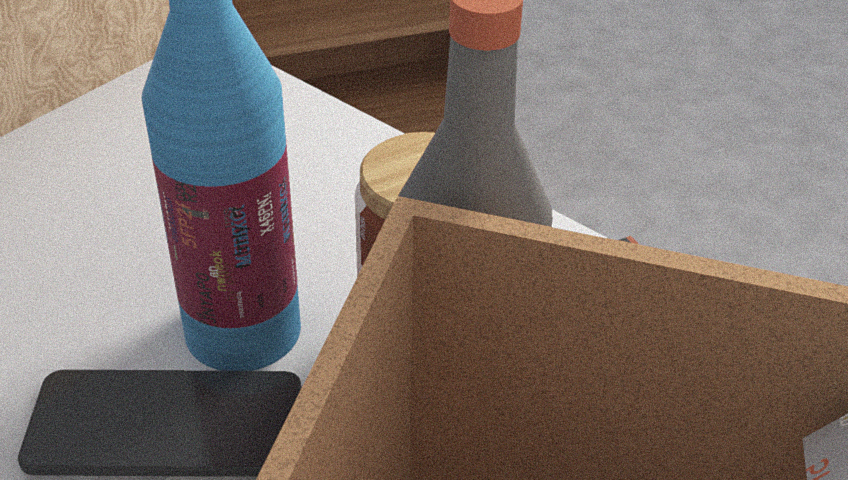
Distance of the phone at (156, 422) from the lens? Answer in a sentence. The camera is 65.1 centimeters from the phone at (156, 422).
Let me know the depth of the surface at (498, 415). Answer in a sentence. That's 53.7 centimeters.
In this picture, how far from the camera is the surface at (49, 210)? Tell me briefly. 80.9 centimeters or so.
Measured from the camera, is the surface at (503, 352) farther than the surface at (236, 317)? no
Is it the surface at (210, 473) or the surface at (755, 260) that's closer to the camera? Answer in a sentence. That's the surface at (210, 473).
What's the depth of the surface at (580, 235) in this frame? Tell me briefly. 46.1 centimeters or so.
